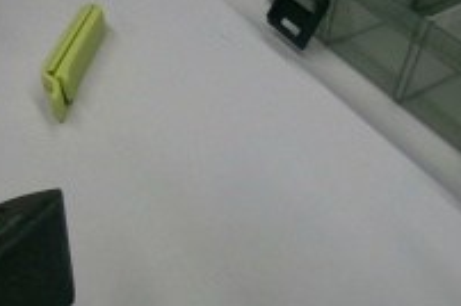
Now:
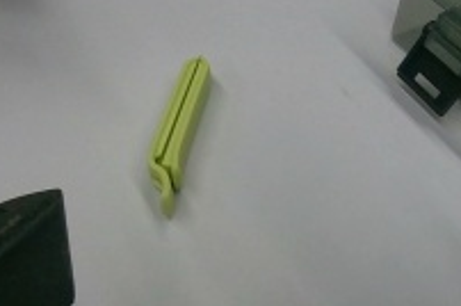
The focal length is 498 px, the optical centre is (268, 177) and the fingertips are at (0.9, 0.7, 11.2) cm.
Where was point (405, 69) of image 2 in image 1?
[272, 16]
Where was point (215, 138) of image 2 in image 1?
[107, 66]
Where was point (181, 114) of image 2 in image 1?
[75, 41]
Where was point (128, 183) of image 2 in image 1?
[25, 100]
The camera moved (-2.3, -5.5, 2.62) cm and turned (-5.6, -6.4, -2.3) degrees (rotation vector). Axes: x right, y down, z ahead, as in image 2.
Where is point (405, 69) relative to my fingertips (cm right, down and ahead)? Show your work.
In image 1: (272, 16)
Lens distortion: small
Without the rotation = (272, 16) rotated by (5.6, 6.4, 2.3) degrees = (337, -40)
Disparity in y = -40 − 69 = -109 px
Pixels from centre = -40 − 177 = -217 px
Depth = (focal length × move down − pixels from centre × move ahead) ÷ disparity = (498 × (-5.5) − (-217) × 2.62) ÷ (-109) = (-2739 − (-568.54)) ÷ (-109) = -2170.46 ÷ (-109) = 19.9 cm
Right of the camera = (x − centre x) × depth ÷ focal length = (405 − 268) × 19.9 ÷ 498 = 5.5 cm
Down from the camera = (y − centre y) × depth ÷ focal length = (69 − 177) × 19.9 ÷ 498 = -4.3 cm
From the fingertips = (right, down, depth) − fingertips = (5.5, -4.3, 19.9) − (0.9, 0.7, 11.2) = (4.6, -5.0, 8.7) cm
Would the fingertips close on that exact spot? no
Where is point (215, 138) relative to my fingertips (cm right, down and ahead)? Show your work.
In image 1: (107, 66)
Lens distortion: small
Without the rotation = (107, 66) rotated by (5.6, 6.4, 2.3) degrees = (169, 12)
Disparity in y = 12 − 138 = -126 px
Pixels from centre = 12 − 177 = -165 px
Depth = (focal length × move down − pixels from centre × move ahead) ÷ disparity = (498 × (-5.5) − (-165) × 2.62) ÷ (-126) = (-2739 − (-432.3)) ÷ (-126) = -2306.7 ÷ (-126) = 18.3 cm
Right of the camera = (x − centre x) × depth ÷ focal length = (215 − 268) × 18.3 ÷ 498 = -1.9 cm
Down from the camera = (y − centre y) × depth ÷ focal length = (138 − 177) × 18.3 ÷ 498 = -1.4 cm
From the fingertips = (right, down, depth) − fingertips = (-1.9, -1.4, 18.3) − (0.9, 0.7, 11.2) = (-2.8, -2.1, 7.1) cm
Would the fingertips close on that exact spot? no
